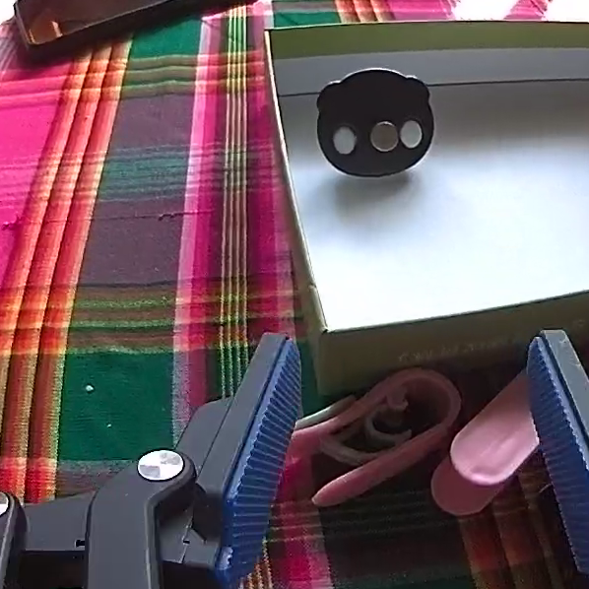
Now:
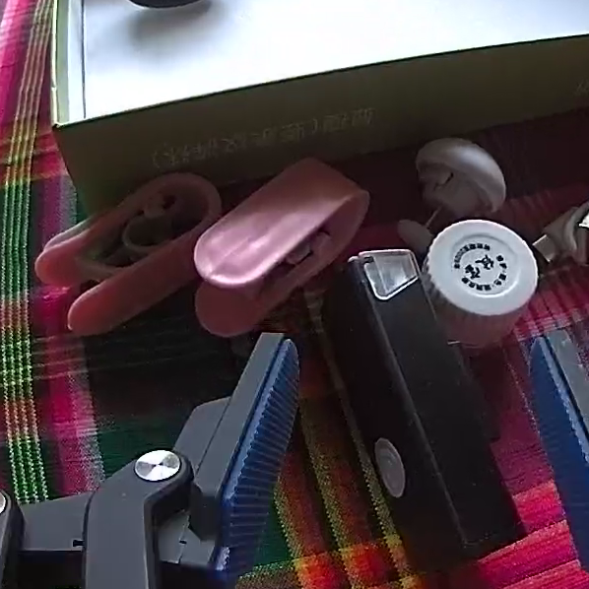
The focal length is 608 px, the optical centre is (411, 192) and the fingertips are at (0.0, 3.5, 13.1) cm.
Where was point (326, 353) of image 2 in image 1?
[536, 526]
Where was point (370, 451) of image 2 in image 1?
out of view
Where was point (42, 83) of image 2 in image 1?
[247, 241]
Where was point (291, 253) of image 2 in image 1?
[525, 450]
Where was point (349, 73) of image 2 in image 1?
[572, 296]
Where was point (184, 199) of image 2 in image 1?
[423, 393]
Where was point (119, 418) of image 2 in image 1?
[356, 579]
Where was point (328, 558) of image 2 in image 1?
out of view
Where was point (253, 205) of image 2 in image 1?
[495, 408]
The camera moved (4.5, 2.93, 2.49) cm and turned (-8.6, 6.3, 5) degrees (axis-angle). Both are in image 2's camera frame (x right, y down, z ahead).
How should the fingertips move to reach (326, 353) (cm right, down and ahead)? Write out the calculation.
Same point in image 1: (536, 526)
Lens distortion: too large to triangulate
Depth ≈ 14.1 cm
Right of the camera ≈ -2.0 cm
Down from the camera ≈ 3.9 cm
From the fingertips = (right, down, depth) − fingertips = (-2.0, 3.9, 14.1) − (0.0, 3.5, 13.1) = (-2.0, 0.4, 1.0) cm
Between the fingers? maybe
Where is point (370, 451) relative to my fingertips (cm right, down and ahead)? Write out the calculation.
Same point in image 1: out of view, so can't triangulate
Depth ≈ 12.0 cm
Right of the camera ≈ -0.9 cm
Down from the camera ≈ 5.5 cm
From the fingertips = (right, down, depth) − fingertips = (-0.9, 5.5, 12.0) − (0.0, 3.5, 13.1) = (-0.9, 2.0, -1.1) cm
Between the fingers? maybe
